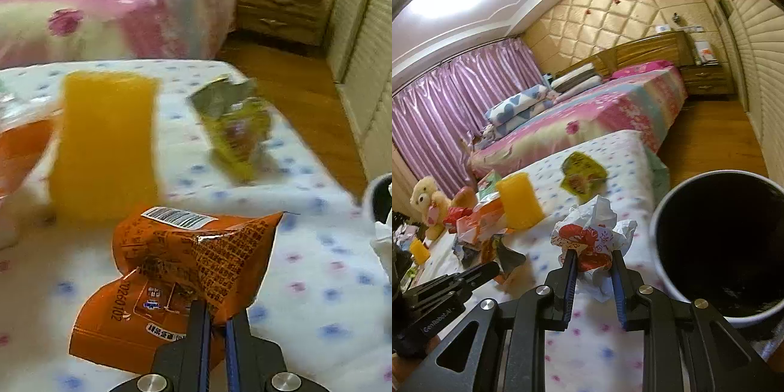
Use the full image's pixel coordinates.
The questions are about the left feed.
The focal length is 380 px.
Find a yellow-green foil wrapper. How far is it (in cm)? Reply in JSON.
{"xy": [235, 123], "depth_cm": 23.1}
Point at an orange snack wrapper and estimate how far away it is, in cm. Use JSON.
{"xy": [193, 268], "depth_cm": 11.9}
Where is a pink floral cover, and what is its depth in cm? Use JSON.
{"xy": [43, 9], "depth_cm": 56.5}
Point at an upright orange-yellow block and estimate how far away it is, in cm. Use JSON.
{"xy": [106, 148], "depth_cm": 17.0}
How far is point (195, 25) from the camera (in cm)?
103.9
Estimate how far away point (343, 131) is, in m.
1.541
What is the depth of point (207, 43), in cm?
119.5
